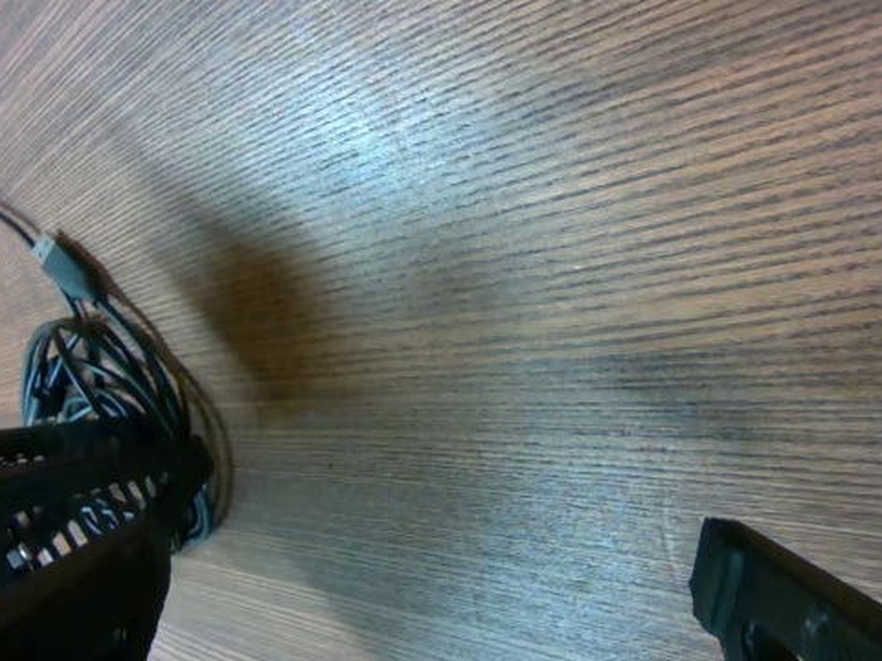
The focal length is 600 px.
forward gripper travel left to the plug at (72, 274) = 16 cm
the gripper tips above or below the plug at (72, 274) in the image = below
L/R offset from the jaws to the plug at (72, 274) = 16 cm to the left
